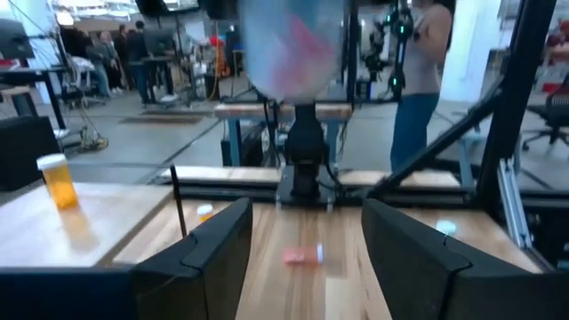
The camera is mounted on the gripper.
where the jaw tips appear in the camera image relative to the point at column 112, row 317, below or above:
Above.
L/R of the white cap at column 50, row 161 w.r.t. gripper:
Left.
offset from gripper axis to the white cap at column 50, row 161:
Left by 28.5 cm, down by 5.6 cm.
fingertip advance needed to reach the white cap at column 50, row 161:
21.4 cm.
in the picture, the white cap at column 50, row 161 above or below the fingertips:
Above.
